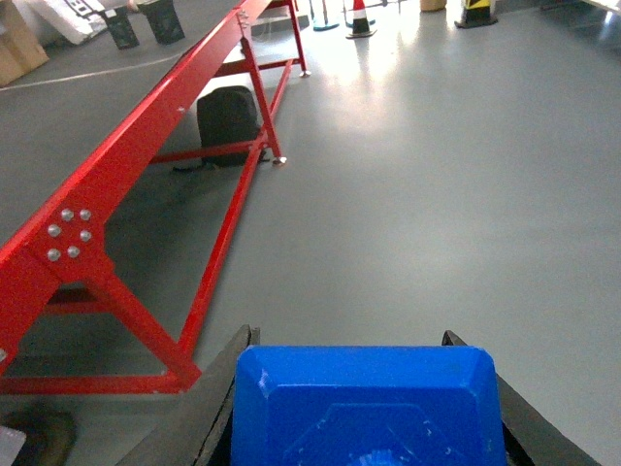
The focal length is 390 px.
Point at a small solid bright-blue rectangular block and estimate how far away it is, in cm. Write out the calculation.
Pixel: (367, 407)
Edges: (233, 405), (499, 405)
Apparent span = 499 − 233 = 266 px
True span ≈ 4.4 cm
Distance = focal length × true span / apparent span = 390 × 4.4 / 266 = 6.5 cm
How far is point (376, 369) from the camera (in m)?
0.065
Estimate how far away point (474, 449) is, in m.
0.061
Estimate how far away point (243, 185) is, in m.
1.844
